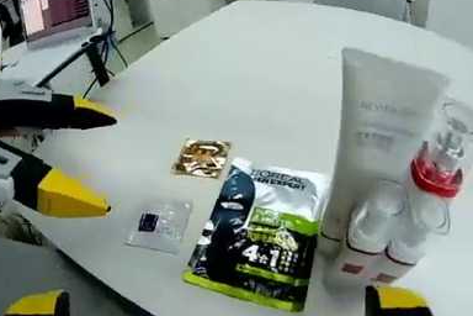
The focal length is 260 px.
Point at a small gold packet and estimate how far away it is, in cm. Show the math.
Position in the image: (203, 157)
Edge pixels: (178, 157), (226, 159)
Size in the image = √((226 - 178)² + (159 - 157)²) = 48 px
Actual size ≈ 6.5 cm
Distance = focal length × actual size / size in the image = 260 × 6.5 / 48 = 35.2 cm
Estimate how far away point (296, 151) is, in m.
0.320
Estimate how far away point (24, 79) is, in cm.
38.0
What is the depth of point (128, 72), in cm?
57.4
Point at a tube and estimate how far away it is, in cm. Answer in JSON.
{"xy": [389, 98], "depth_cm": 10.5}
